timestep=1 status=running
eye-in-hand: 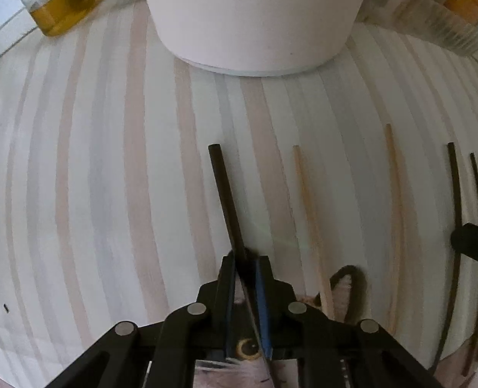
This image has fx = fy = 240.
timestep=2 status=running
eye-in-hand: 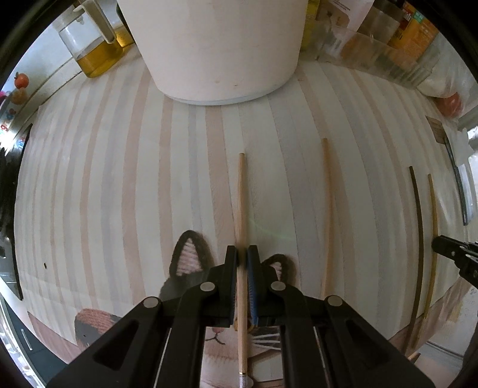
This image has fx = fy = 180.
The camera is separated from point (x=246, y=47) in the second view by 8.8 centimetres.
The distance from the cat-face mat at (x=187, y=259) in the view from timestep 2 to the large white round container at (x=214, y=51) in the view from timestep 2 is 14.9 centimetres.
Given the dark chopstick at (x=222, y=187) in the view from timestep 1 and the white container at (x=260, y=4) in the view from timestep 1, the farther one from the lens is the dark chopstick.
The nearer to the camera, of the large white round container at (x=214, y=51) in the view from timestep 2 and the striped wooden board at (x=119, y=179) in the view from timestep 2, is the large white round container.
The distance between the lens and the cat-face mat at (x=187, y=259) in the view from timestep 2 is 13.1 centimetres.
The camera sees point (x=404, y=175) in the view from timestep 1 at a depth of 13.7 centimetres.
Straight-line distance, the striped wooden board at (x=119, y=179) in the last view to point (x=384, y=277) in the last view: 26.8 centimetres.
